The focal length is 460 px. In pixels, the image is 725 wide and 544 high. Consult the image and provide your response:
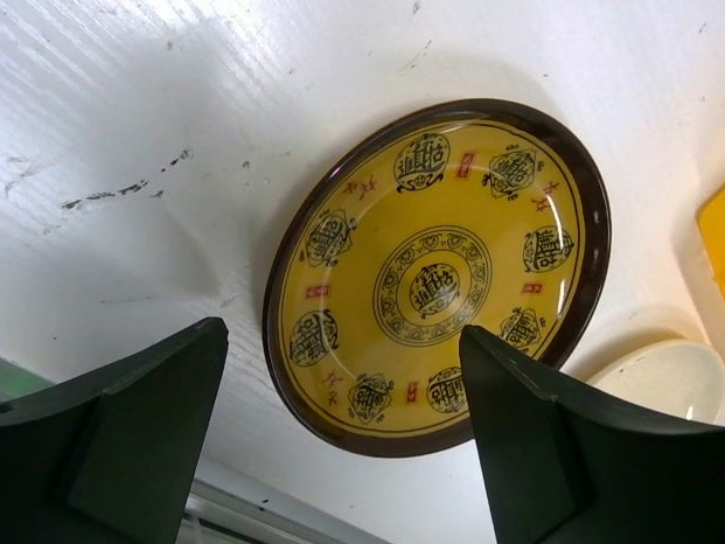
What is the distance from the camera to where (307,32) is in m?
0.139

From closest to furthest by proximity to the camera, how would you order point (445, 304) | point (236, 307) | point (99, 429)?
1. point (99, 429)
2. point (236, 307)
3. point (445, 304)

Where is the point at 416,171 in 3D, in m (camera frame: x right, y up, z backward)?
(0.019, 0.036, -0.165)

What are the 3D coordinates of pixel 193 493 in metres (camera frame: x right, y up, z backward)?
(-0.074, -0.097, -0.198)

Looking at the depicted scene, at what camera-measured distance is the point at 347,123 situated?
15.4cm

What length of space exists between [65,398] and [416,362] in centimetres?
14.6

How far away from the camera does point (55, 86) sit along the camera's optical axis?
0.401 ft

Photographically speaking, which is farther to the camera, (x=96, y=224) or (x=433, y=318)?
(x=433, y=318)

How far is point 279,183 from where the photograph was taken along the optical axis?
154 mm

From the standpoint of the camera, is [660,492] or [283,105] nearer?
[660,492]

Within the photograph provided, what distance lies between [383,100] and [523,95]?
0.189 ft

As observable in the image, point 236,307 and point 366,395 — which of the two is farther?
point 366,395

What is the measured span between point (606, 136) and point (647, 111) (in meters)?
0.023

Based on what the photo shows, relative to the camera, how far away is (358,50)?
147 mm

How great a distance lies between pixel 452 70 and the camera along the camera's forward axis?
0.526 ft

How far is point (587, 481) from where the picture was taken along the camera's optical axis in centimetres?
6.5

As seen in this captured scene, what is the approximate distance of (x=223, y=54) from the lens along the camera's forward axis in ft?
0.439

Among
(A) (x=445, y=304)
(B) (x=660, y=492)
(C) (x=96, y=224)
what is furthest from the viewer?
(A) (x=445, y=304)

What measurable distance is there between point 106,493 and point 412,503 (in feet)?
0.657

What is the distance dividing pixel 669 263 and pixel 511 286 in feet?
0.347

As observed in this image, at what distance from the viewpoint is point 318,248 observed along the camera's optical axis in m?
0.160

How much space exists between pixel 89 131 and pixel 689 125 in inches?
9.60

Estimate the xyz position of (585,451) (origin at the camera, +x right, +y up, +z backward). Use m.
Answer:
(0.032, -0.026, -0.066)
